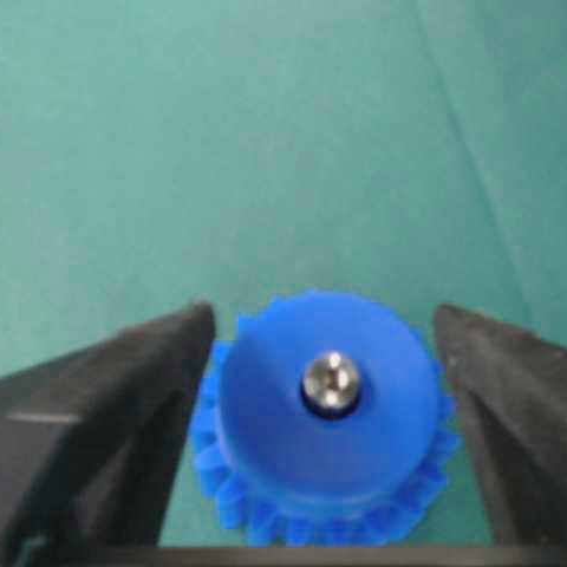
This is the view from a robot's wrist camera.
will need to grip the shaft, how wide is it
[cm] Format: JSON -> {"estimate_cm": 1.4}
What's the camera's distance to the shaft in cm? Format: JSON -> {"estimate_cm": 16.3}
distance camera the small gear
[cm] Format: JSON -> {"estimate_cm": 16.2}
